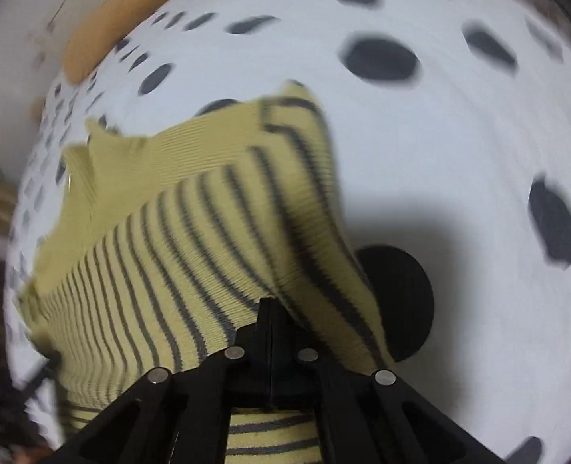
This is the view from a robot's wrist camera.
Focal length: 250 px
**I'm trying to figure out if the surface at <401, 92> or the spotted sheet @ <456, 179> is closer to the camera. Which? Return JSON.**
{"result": "spotted sheet @ <456, 179>"}

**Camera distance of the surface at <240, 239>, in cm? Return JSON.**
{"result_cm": 12.1}

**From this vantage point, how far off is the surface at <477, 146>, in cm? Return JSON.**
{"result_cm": 10.5}

